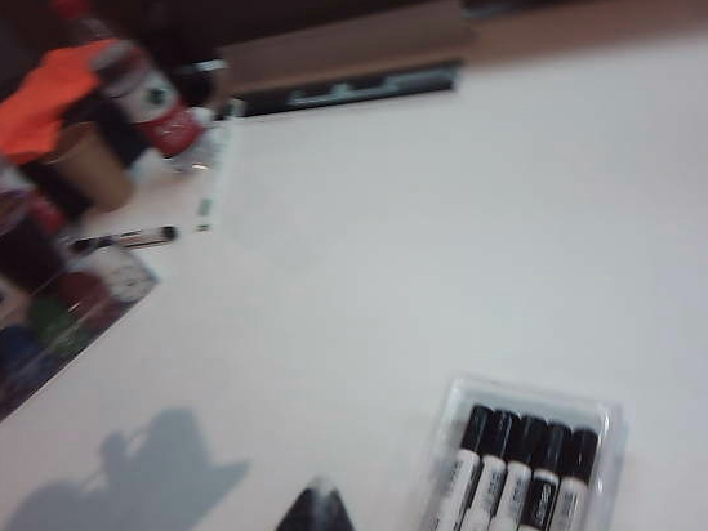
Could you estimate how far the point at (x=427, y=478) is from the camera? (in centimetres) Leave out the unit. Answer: 37.2
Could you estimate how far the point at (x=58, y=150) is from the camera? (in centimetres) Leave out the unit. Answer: 73.0
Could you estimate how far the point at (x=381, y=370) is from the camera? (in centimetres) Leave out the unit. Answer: 44.1
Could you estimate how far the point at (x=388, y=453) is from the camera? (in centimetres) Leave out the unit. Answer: 39.5
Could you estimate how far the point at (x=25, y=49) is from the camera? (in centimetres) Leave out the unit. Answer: 103.2
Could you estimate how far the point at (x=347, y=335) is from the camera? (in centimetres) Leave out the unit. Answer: 47.6
